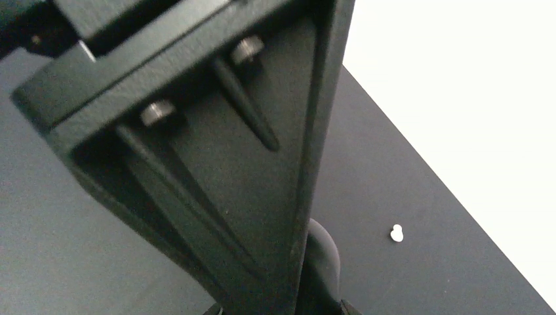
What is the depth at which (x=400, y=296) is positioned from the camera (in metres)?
0.398

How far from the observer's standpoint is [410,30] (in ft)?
1.969

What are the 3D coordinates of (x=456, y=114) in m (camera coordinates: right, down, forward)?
(0.371, -0.090, 0.577)

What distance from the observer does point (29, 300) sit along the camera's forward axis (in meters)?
0.238

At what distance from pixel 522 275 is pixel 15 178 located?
817mm

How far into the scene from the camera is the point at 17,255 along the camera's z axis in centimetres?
25.1

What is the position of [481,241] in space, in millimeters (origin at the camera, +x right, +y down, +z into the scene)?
(407, 163, 554)

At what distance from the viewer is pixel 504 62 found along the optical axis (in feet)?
1.642

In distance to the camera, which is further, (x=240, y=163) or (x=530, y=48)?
(x=530, y=48)

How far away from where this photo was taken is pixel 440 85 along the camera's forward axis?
0.585 metres

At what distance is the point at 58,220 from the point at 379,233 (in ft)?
1.380

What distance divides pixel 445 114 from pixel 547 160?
7.19 inches

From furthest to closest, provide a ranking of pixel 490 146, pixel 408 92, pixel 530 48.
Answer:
pixel 408 92
pixel 490 146
pixel 530 48

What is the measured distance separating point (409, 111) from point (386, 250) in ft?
1.148

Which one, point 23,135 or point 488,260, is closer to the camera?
point 23,135

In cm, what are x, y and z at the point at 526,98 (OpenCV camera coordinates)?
(44.0, -10.5, 49.2)

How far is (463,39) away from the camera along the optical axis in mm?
535

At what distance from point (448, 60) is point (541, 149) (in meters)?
0.228

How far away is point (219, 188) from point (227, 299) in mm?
29

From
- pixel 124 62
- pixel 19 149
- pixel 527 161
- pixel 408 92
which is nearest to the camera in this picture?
pixel 124 62

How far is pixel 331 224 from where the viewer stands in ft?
1.374

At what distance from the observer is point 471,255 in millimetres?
516
